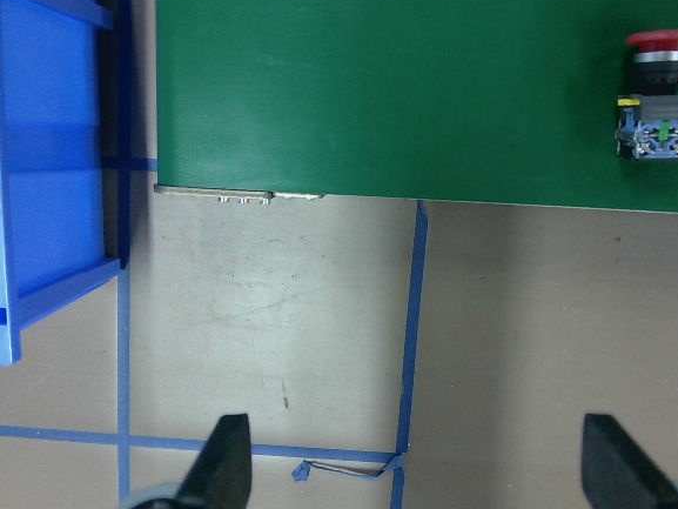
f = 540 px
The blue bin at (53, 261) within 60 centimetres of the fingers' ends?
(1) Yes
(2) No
1
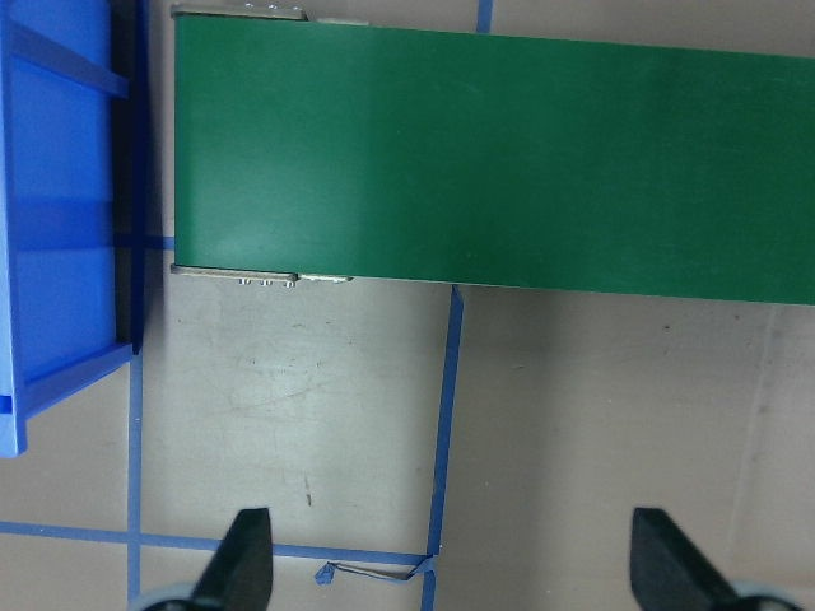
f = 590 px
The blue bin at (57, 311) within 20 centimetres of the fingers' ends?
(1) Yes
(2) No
2
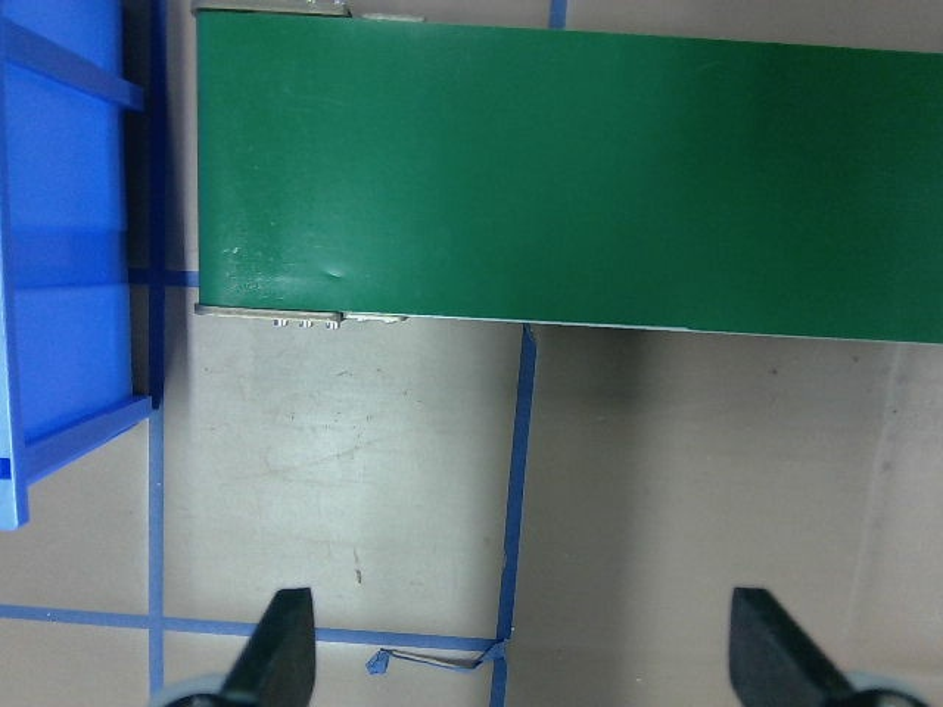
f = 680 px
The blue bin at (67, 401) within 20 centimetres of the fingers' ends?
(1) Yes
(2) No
2
